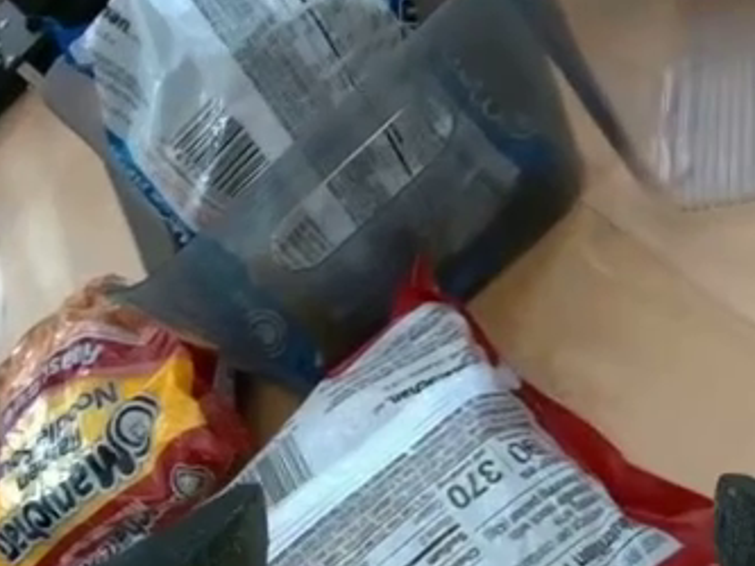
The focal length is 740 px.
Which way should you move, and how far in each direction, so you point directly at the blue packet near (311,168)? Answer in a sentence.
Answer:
Correction is 1.6 inches left and 1.7 inches up.
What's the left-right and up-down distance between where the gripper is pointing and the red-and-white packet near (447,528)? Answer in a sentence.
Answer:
Shift it 0.2 inches left and 1.1 inches down.
